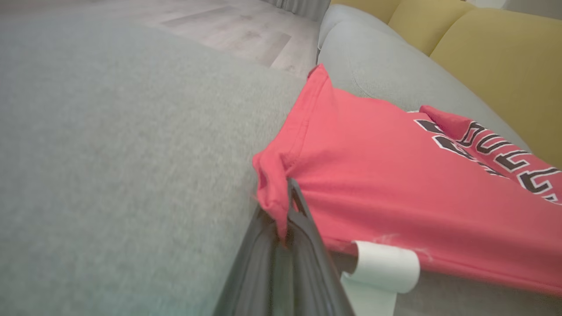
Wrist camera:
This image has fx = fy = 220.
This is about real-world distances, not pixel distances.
The point at (208, 138) lies at a distance from the point at (142, 38) of about 0.185 m.
In this image, the depth of the point at (208, 138) is roughly 0.137 m.
When the point at (142, 38) and the point at (111, 103) are compared by distance to the camera, the closer is the point at (111, 103).
The point at (111, 103) and the point at (264, 15) are 2.672 m apart.
From the viewpoint of this photo, the point at (264, 15) is 2.267 m away.
